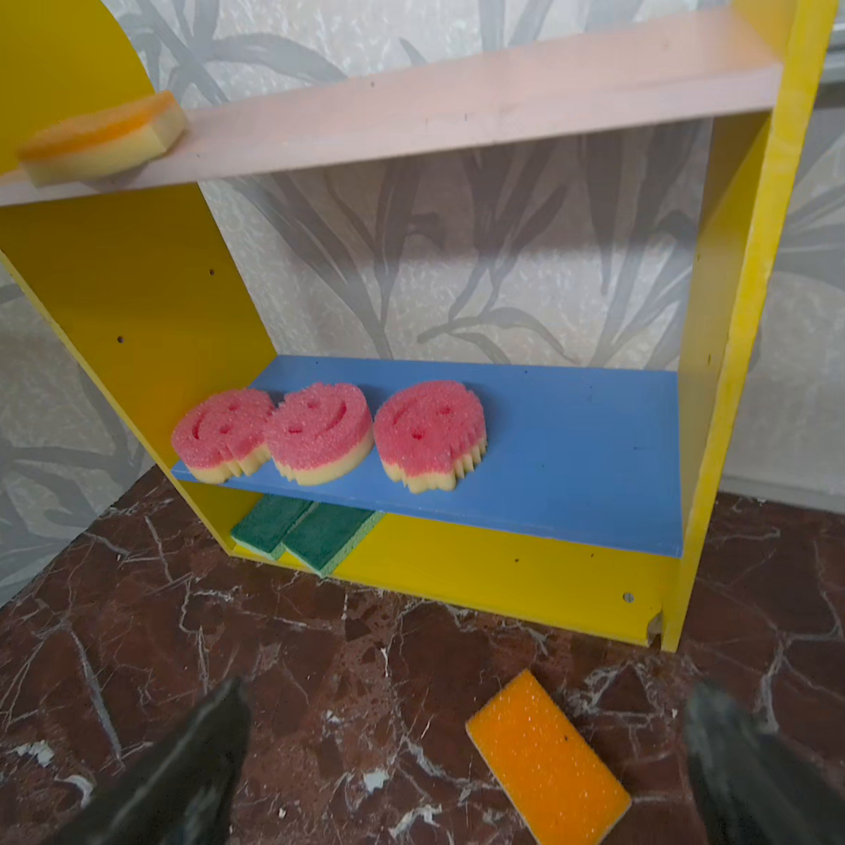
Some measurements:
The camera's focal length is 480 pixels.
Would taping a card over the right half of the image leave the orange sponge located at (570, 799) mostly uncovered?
No.
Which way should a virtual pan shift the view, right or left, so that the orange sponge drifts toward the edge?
Left.
